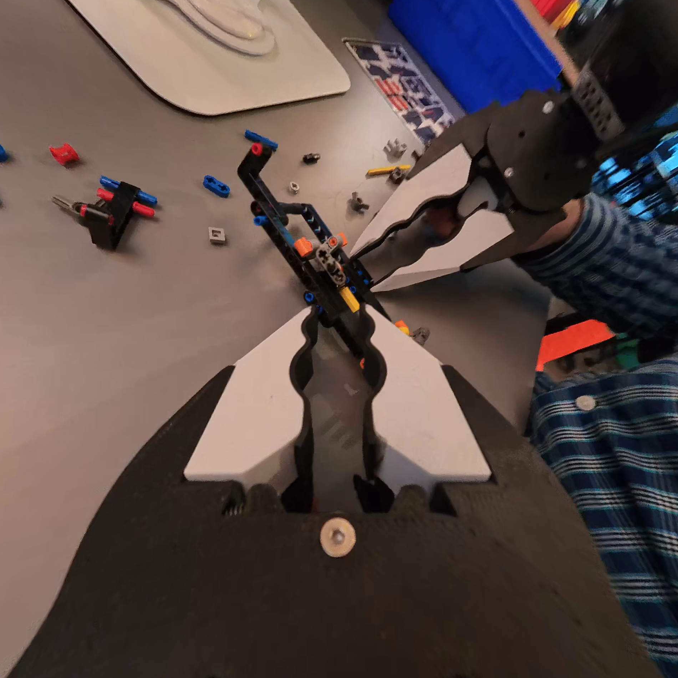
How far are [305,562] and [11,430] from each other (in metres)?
0.124

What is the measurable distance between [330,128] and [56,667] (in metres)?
0.331

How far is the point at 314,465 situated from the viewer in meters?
0.152

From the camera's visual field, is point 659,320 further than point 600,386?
Yes

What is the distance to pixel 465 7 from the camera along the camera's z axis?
15.62 inches

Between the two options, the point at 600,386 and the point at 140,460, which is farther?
the point at 600,386

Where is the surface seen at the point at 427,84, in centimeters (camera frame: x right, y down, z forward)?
(13.5, -38.7, 43.4)

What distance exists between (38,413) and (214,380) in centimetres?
7.7

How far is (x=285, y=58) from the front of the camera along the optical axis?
0.259 m

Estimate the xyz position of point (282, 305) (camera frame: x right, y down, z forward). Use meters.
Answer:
(-0.035, -0.021, 0.176)

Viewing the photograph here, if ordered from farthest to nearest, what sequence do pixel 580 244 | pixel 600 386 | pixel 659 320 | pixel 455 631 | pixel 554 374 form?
pixel 554 374 > pixel 659 320 > pixel 580 244 > pixel 600 386 > pixel 455 631

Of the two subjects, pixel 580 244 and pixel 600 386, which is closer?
pixel 600 386

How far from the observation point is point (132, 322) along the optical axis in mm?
132

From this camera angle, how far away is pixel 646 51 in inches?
4.32

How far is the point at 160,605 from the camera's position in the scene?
1.66 inches

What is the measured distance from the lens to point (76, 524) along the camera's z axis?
0.335ft

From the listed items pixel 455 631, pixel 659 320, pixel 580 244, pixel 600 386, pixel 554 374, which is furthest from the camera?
pixel 554 374

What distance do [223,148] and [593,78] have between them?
0.700ft

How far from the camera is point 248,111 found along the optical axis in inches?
8.59

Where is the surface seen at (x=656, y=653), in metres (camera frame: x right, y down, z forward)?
(0.160, 0.158, 0.145)

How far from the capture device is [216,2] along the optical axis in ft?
0.734

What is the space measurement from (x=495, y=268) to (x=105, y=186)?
0.362m

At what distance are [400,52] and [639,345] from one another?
0.519 m
